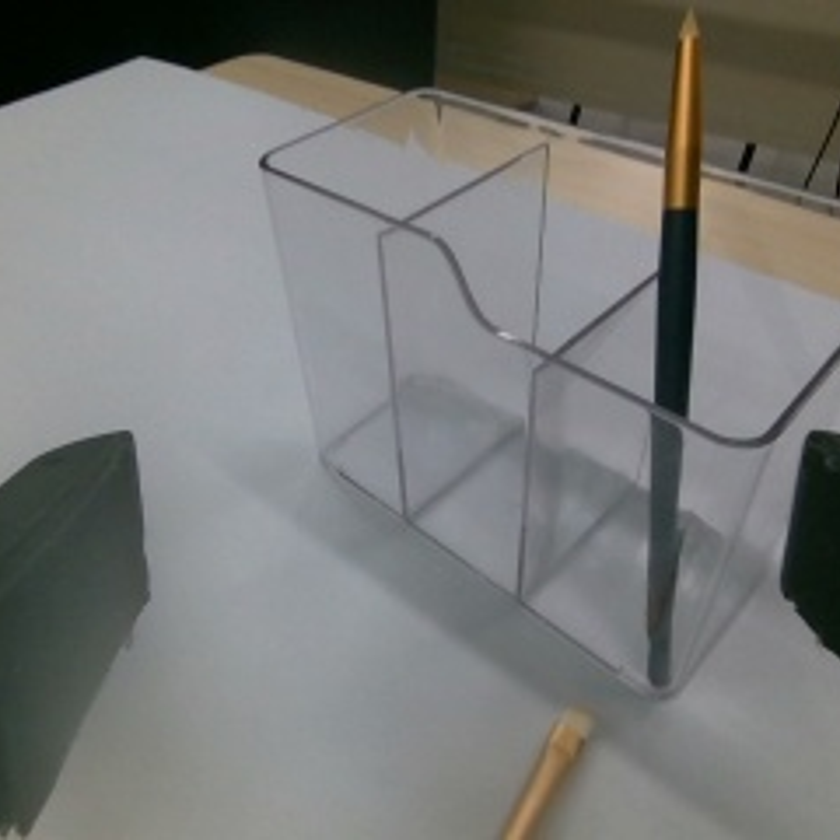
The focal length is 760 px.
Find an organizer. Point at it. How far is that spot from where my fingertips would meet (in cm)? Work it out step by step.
Where the fingertips would meet: at (454, 462), depth ≈ 11.2 cm
Organizer: at (463, 218), depth ≈ 17.5 cm
Ahead = object depth − fingertip depth = 17.5 − 11.2 = 6.3 cm
Right of the fingertips ≈ 0.7 cm
Down from the fingertips ≈ -5.3 cm
Distance = √(ahead² + right² + down²) = √(6.3² + 0.7² + (-5.3)²) = 8.3 cm
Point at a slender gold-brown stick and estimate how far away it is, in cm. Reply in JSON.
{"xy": [572, 726], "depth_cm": 17.1}
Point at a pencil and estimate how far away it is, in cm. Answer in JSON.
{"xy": [680, 159], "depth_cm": 15.7}
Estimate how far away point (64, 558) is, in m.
0.07
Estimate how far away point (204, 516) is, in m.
0.23
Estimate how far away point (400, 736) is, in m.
0.18
